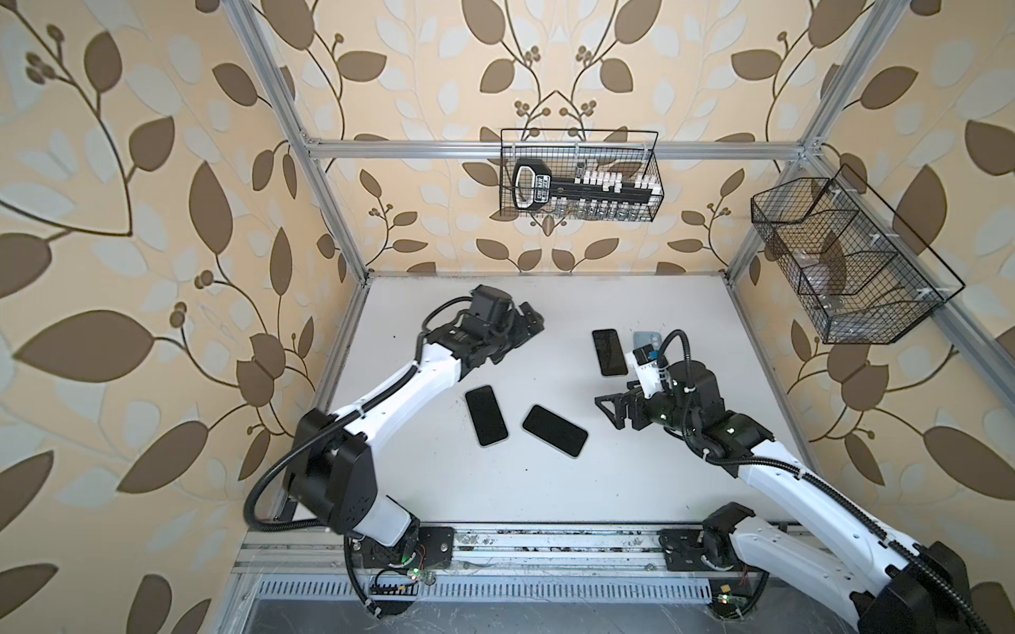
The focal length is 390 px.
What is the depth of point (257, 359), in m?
0.797
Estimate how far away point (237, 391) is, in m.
0.746
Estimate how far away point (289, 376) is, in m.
0.906
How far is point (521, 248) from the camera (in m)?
1.184
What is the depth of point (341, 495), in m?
0.422
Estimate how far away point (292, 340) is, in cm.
92.3
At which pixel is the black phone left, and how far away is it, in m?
(489, 420), 0.917 m
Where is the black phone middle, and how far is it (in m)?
(543, 422), 0.923 m
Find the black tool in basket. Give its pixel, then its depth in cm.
(534, 188), 85.3 cm
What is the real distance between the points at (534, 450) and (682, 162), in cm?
79.1
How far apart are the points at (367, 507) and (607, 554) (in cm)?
50.8
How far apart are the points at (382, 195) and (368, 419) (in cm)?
76.8
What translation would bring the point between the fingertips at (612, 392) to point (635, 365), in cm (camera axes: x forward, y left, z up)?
-8.5, -2.2, 6.6
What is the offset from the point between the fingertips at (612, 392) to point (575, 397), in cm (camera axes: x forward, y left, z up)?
12.7, 5.8, -3.8
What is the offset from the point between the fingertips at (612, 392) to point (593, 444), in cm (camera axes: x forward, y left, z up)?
8.9, 2.2, -13.6
